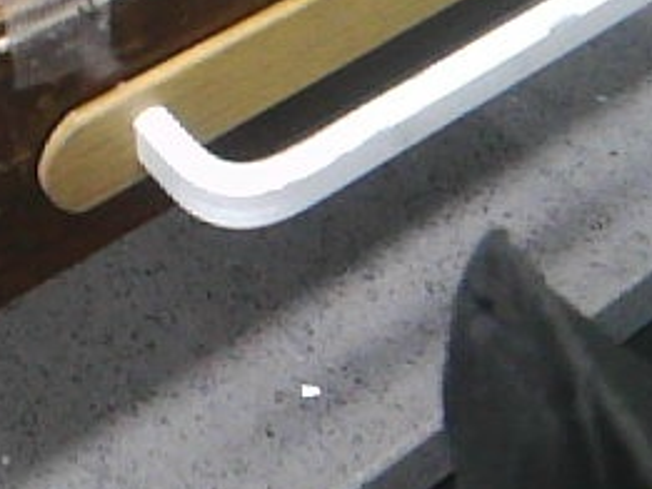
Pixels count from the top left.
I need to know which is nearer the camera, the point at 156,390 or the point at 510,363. point at 510,363
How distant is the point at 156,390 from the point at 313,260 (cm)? 6.6
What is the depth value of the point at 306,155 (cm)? 23.0
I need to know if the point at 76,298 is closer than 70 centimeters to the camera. yes
